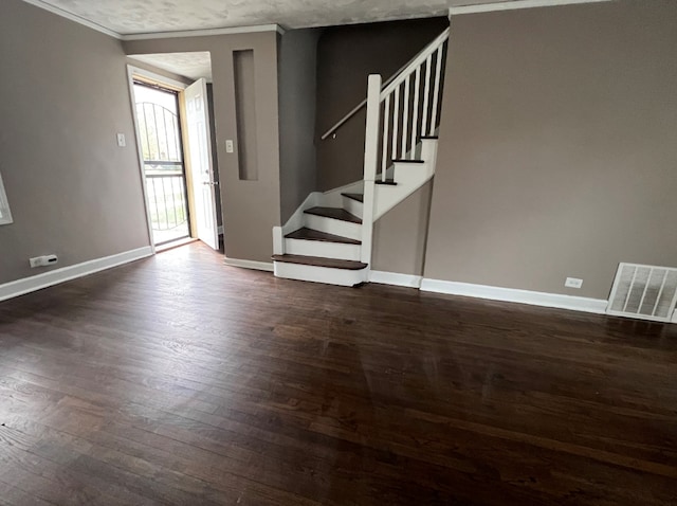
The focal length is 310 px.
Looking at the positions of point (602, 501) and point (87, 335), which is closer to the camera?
point (602, 501)

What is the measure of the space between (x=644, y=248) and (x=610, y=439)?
187 centimetres

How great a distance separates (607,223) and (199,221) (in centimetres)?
489

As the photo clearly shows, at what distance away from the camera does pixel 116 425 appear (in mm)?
1451

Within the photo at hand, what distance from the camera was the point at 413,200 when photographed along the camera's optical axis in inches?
119

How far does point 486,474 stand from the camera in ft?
4.15

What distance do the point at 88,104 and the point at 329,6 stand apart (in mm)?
2602

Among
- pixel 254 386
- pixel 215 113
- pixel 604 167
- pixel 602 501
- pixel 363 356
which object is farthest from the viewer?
pixel 215 113

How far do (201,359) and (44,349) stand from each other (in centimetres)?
105

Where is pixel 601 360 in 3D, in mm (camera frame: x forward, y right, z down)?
(2057, 1753, 716)

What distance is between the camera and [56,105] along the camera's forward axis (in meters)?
2.89

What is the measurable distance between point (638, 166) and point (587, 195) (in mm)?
377

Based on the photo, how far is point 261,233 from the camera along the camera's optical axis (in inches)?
139

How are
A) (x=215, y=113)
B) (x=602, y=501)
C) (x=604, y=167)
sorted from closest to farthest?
1. (x=602, y=501)
2. (x=604, y=167)
3. (x=215, y=113)

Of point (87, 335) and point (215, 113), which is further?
point (215, 113)

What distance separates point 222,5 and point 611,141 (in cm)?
334

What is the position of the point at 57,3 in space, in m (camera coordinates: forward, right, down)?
(2.66, -2.42, -2.15)

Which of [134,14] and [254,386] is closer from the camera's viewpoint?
[254,386]

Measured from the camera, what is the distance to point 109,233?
3.53m

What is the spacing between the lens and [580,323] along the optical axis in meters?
2.53

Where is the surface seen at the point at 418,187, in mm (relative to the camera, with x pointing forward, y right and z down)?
(2982, 772, -629)

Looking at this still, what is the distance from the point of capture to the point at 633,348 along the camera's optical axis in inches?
86.5

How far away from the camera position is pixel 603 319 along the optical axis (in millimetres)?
2609
